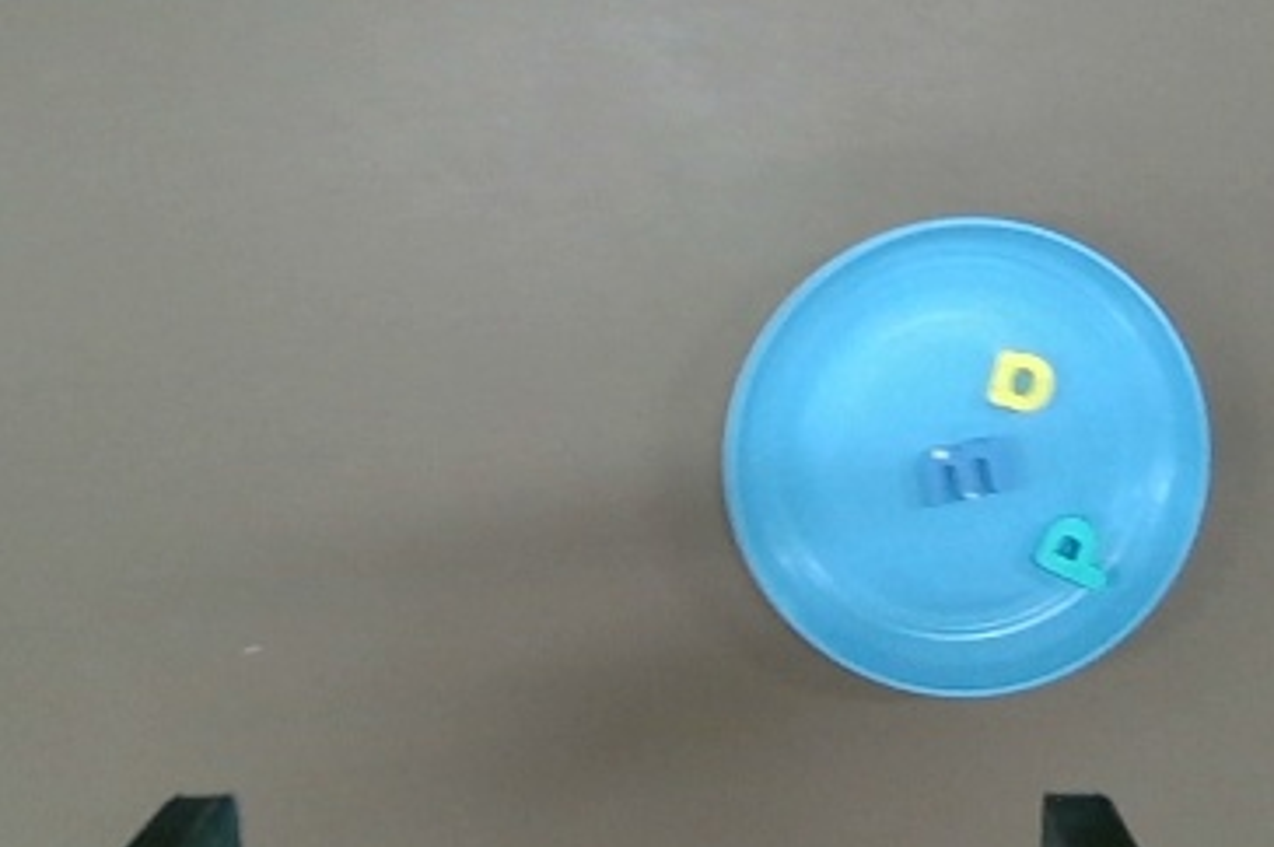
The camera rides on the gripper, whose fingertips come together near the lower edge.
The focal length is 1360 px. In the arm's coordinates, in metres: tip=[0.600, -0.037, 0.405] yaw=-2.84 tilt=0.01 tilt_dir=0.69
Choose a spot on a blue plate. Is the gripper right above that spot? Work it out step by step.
Blue plate: at (967, 453)
Where the gripper would land: (713, 372)
Gap right in the image ≈ 0.105 m
Gap up in the image ≈ -0.035 m
Image right, in the arm's axes = (cos(yaw), sin(yaw)) = (cos(-2.84), sin(-2.84)) = (-0.955, -0.297)
Image up, in the arm's axes = (-sin(yaw), cos(yaw)) = (0.297, -0.955)
Move = gap right × image right + gap up × image up = 0.105 × (-0.955, -0.297) + (-0.035) × (0.297, -0.955) = (-0.111, 0.002) m
Target = tip + move = (0.600, -0.037) + (-0.111, 0.002) = (0.489, -0.035) m
Distance to move = √((-0.111)² + 0.002²) = 0.111 m
Lined up (within 0.02 m)? 0.111 ≥ 0.02, so no
